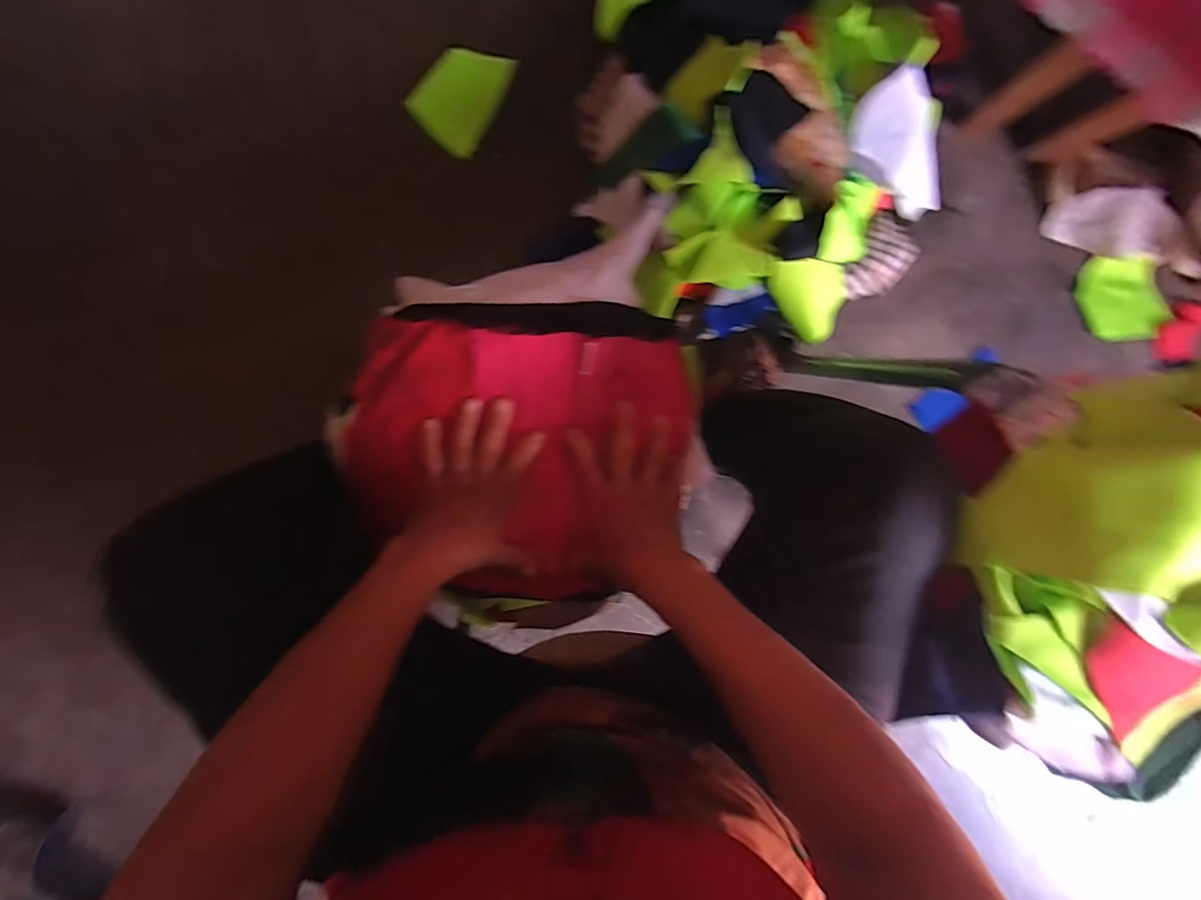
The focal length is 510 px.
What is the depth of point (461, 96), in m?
0.68
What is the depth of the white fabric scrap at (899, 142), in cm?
63.0
